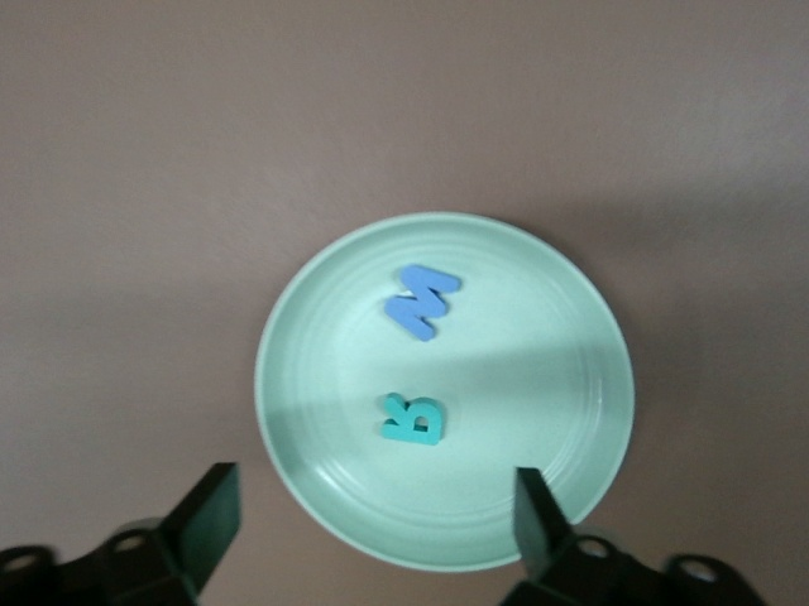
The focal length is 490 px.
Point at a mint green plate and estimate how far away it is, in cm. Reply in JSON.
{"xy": [526, 369], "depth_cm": 26.9}
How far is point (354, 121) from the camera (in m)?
0.264
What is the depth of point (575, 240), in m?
0.261
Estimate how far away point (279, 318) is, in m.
0.264
